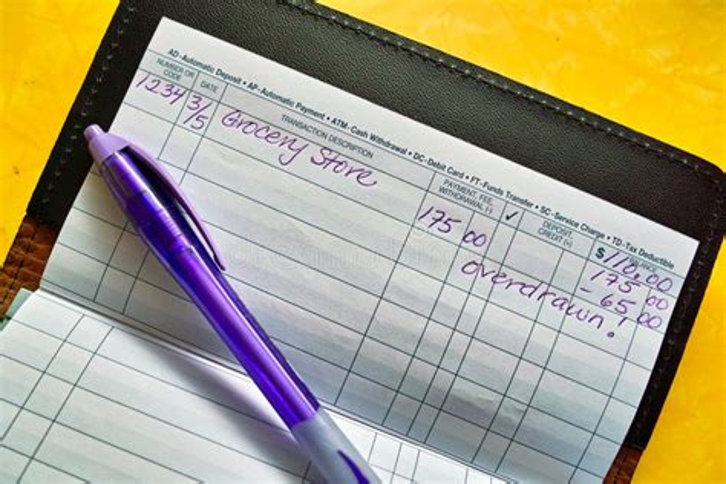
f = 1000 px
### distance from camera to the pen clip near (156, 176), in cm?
25.6

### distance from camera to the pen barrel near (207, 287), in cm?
24.7

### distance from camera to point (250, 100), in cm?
26.2

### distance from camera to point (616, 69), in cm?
28.9

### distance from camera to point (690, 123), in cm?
28.9

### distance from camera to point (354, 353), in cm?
25.9

